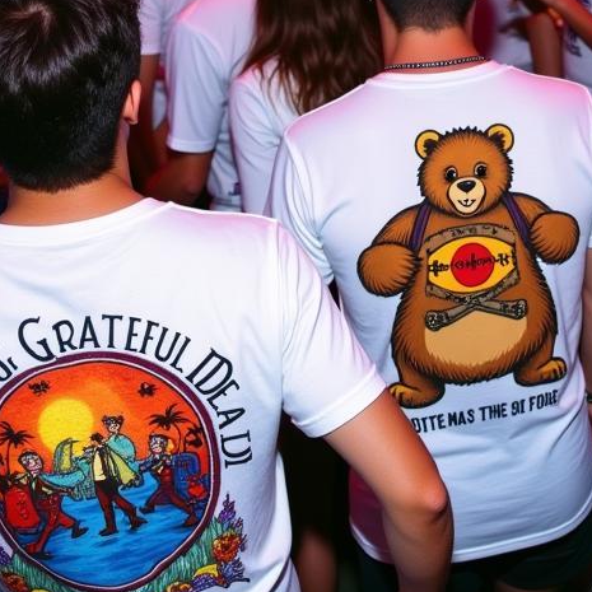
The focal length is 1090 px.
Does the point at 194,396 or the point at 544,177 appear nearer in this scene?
the point at 194,396

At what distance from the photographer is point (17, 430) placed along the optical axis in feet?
4.71

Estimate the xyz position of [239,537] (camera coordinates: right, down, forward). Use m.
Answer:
(-0.07, 0.33, 1.56)

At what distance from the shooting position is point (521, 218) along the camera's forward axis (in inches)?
74.3

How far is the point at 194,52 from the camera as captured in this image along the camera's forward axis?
2847 mm

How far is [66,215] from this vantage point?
1411mm

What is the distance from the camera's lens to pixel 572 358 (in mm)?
2040

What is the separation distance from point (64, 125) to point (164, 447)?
426 millimetres

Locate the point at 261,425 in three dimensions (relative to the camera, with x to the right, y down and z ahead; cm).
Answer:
(-4, 17, 150)

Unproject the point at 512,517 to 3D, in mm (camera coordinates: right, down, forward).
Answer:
(402, 408, 2061)

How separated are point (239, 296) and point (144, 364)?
144 mm

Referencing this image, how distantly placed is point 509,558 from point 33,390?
1125mm

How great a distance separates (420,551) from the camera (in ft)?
5.14

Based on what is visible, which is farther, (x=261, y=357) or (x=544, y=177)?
(x=544, y=177)

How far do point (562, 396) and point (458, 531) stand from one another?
1.02 feet

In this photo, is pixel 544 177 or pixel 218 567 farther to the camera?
pixel 544 177

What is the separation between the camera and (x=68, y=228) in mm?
1396

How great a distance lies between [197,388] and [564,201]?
796mm

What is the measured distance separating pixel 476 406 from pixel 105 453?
0.77 metres

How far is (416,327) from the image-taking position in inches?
75.8

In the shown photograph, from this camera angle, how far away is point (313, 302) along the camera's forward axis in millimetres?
1451
